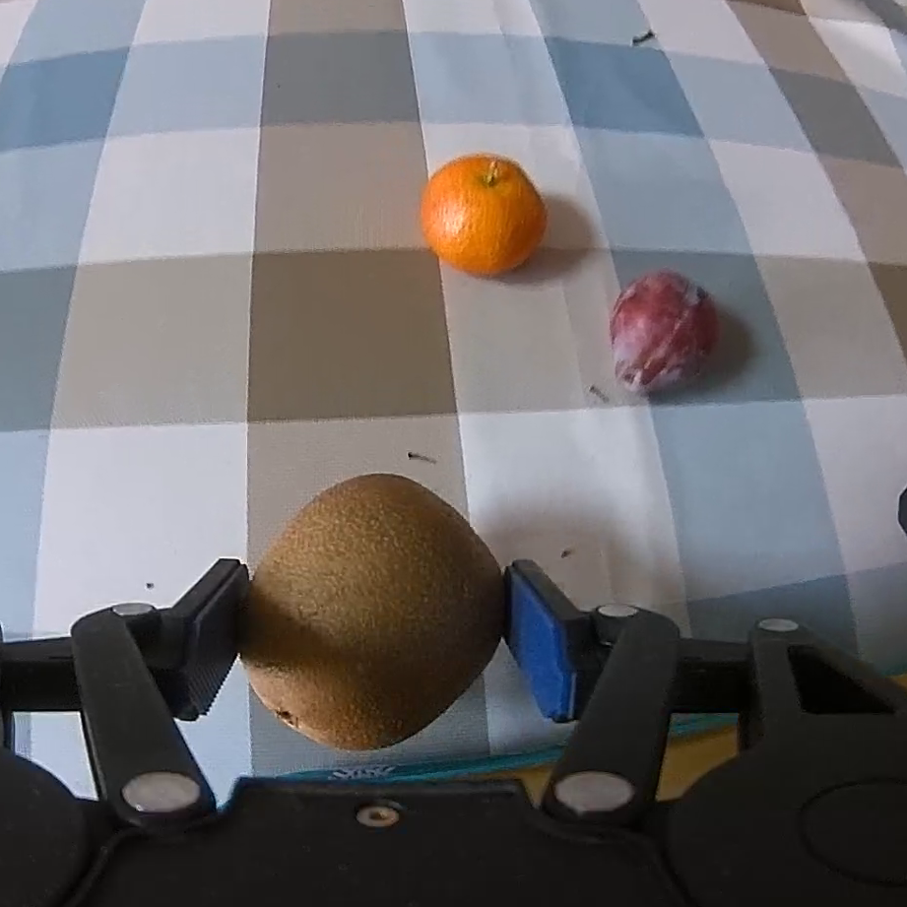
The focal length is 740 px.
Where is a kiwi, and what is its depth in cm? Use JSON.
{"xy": [371, 611], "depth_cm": 12.8}
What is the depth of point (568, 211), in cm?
26.2
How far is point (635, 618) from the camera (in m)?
0.100
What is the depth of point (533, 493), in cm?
21.4
